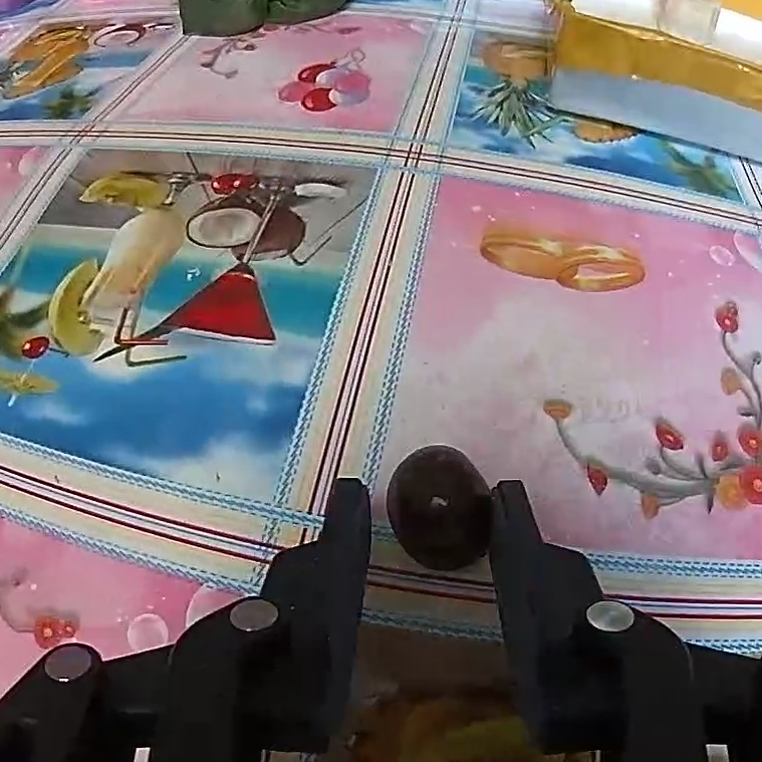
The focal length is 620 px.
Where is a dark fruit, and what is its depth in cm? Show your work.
Location: (439, 502)
Edge pixels: (439, 446), (439, 570)
Apparent size = 570 - 446 = 124 px
True size ≈ 2.7 cm
Depth = focal length * true size / apparent size = 620 * 2.7 / 124 = 13.5 cm
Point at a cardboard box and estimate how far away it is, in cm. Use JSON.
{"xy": [745, 67], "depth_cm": 20.6}
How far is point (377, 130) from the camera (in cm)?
23.3
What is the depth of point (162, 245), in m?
0.189
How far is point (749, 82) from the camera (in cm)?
21.0
